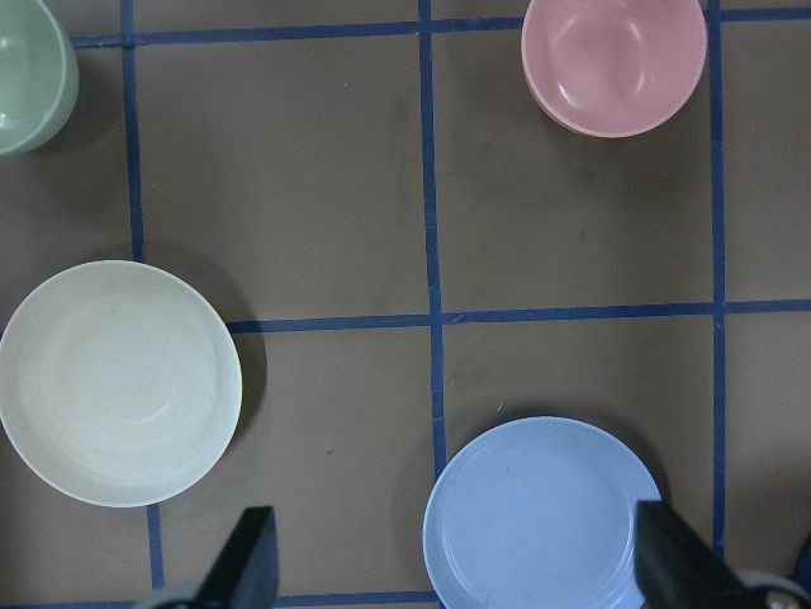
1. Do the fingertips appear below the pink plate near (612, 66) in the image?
yes
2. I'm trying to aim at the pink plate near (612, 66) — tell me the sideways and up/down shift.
right 5.9 inches, up 8.6 inches
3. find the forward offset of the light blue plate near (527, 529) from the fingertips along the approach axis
approx. 12.9 inches
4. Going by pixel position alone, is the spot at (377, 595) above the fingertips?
no
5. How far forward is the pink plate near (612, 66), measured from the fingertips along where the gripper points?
approx. 13.5 inches
